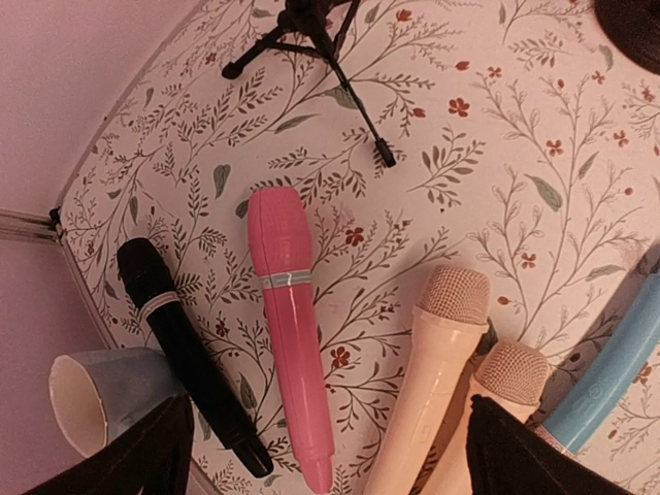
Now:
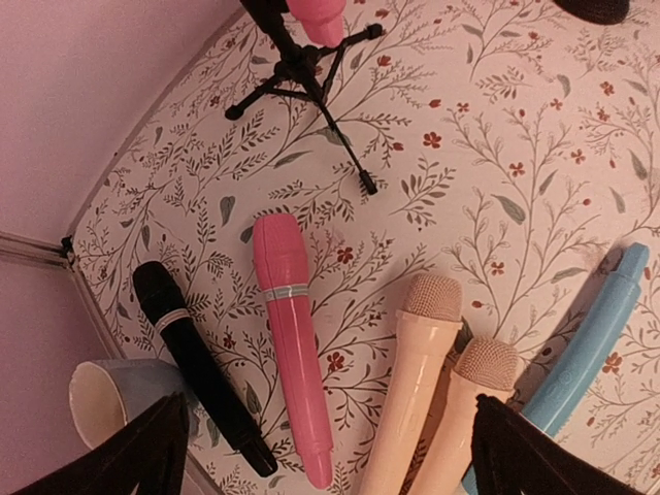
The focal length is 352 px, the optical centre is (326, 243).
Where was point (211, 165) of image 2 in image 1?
[205, 129]
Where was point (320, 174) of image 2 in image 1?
[327, 142]
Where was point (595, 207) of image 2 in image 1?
[637, 198]
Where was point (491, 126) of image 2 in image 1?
[526, 95]
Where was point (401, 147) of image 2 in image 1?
[423, 114]
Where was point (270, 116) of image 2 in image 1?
[272, 74]
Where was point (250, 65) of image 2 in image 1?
[250, 18]
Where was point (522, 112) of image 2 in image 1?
[561, 83]
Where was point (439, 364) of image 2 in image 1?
[459, 371]
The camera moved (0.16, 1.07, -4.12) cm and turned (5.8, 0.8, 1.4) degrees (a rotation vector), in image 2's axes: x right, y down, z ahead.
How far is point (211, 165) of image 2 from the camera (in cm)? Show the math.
Match in image 1: (205, 129)
Lens distortion: too large to triangulate
Estimated depth ≈ 36.4 cm
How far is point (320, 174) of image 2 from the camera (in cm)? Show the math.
Match in image 1: (327, 142)
Lens distortion: small
Corrected for the turn = (327, 142) rotated by (-5.8, -0.8, -1.4) degrees = (320, 180)
Disparity in y = 180 - 174 = 6 px, too small to triangulate
Estimated depth ≈ 32.1 cm
